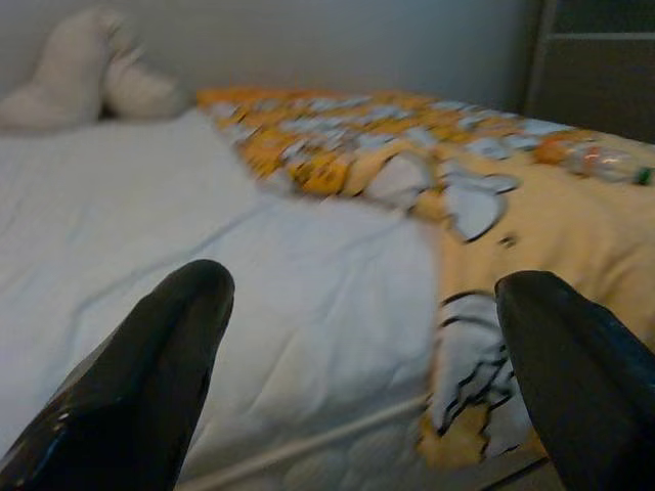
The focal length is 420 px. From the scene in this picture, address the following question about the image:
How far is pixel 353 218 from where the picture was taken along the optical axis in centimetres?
59.7

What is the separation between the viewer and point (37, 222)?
1.990 feet

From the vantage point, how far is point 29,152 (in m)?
0.93

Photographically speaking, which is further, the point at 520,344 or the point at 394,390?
the point at 394,390

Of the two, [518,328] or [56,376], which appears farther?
[56,376]

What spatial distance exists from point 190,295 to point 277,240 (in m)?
0.47

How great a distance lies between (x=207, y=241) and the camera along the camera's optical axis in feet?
1.78

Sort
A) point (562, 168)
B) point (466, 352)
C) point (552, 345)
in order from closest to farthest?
point (552, 345) → point (466, 352) → point (562, 168)

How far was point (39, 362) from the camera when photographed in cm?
35.8

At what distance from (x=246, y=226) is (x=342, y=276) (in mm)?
179

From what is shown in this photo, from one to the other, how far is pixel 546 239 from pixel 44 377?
53.1 centimetres

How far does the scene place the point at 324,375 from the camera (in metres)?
0.40

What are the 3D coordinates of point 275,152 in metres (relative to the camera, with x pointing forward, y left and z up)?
(0.846, 0.110, 0.193)

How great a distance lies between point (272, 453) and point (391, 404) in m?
0.12

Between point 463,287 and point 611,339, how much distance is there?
1.307 ft

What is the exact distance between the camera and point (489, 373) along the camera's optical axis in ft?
1.41

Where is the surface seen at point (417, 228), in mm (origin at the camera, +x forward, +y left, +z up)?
(559, -118, 25)

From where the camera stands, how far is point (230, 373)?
0.38 m

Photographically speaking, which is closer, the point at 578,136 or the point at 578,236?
the point at 578,236

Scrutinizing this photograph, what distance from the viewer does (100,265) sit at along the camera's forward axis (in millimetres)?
488

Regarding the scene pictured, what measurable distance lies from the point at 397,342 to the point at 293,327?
4.25 inches

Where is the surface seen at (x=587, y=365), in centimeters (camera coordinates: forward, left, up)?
(6.8, -4.2, -1.9)

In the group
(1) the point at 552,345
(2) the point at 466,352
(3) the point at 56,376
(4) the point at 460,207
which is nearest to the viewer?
(1) the point at 552,345
